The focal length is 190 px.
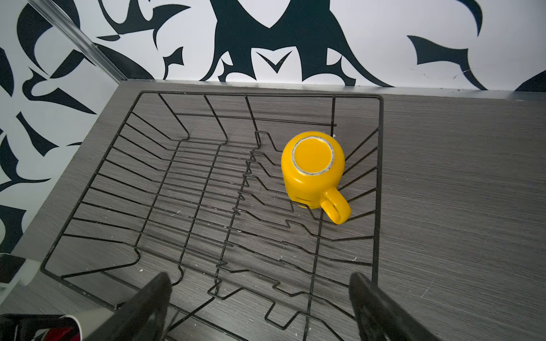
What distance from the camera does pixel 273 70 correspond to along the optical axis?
472 mm

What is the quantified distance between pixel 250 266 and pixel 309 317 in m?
0.111

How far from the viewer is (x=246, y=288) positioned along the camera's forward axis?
31.2 cm

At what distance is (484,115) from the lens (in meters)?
0.324

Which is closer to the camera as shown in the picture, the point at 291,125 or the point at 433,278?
the point at 433,278

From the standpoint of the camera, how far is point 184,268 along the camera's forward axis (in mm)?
354

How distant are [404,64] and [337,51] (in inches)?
5.02

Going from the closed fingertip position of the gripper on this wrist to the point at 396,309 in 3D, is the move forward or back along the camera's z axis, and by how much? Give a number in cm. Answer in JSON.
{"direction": "back", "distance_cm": 2.4}

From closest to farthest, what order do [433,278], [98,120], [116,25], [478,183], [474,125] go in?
[433,278], [478,183], [474,125], [116,25], [98,120]

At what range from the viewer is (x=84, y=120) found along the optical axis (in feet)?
2.099

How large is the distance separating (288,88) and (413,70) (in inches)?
9.98

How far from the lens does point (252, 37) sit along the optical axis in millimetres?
419

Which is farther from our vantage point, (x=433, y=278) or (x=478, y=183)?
(x=478, y=183)

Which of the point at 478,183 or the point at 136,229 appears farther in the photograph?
the point at 136,229

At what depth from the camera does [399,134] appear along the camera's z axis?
1.142 feet

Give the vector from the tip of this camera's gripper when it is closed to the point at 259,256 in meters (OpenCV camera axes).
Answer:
(0.000, 0.084, 0.232)

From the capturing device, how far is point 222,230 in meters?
0.362

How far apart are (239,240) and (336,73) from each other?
1.292ft

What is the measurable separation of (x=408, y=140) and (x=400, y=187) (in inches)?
3.51

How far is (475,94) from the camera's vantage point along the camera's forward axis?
359 mm

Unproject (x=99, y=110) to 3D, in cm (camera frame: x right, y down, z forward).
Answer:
(-56.9, -20.5, 67.6)

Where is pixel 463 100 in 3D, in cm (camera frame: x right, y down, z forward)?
(36.5, -12.0, 34.2)

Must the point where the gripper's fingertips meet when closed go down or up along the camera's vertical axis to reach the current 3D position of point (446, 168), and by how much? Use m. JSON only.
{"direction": "up", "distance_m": 0.057}

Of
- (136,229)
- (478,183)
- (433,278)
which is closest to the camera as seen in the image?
(433,278)

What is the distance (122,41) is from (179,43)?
199 mm

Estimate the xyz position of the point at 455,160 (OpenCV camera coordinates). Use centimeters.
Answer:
(31.7, -1.8, 30.9)

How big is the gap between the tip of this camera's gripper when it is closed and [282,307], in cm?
24.5
